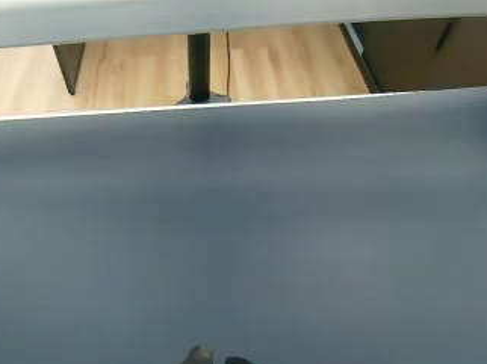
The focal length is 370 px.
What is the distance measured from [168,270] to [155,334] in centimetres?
4.4

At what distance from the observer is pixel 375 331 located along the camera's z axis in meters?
0.228

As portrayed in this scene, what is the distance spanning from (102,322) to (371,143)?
24.4 cm

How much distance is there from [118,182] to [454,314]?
238mm

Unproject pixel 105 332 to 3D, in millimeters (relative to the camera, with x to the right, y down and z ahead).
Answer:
(-83, 92, 205)

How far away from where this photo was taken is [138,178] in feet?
0.941

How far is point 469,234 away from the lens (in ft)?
0.917

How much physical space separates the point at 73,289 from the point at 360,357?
0.180m

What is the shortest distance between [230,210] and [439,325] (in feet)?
0.469

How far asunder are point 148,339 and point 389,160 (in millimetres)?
222

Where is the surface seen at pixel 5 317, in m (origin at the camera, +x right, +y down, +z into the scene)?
(-0.151, 0.085, 0.203)

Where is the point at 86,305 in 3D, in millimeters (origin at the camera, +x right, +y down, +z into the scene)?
(-99, 79, 215)

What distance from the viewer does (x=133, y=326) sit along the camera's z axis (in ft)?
0.689

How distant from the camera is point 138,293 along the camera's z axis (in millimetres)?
225

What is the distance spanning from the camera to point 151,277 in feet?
0.765

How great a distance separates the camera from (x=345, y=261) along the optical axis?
0.257 meters

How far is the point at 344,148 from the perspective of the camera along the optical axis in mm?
322

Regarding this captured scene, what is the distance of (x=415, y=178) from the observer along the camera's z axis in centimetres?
30.8
